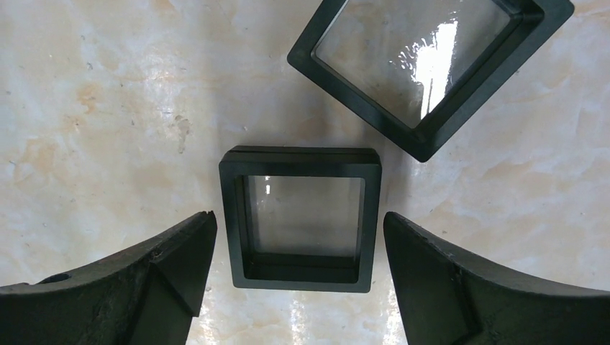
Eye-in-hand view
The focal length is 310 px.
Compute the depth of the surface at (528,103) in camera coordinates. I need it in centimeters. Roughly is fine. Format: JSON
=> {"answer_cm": 13}
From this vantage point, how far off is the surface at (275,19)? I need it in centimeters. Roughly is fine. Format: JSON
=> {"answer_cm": 13}
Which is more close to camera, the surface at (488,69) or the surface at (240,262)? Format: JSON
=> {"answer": "surface at (488,69)"}
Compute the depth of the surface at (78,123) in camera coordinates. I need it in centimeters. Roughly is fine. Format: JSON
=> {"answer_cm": 15}
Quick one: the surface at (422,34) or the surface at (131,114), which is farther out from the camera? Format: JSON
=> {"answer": "surface at (131,114)"}
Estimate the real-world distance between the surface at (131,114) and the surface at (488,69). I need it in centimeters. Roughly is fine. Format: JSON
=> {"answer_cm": 16}
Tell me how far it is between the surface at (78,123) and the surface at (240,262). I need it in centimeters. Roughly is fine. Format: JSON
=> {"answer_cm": 11}
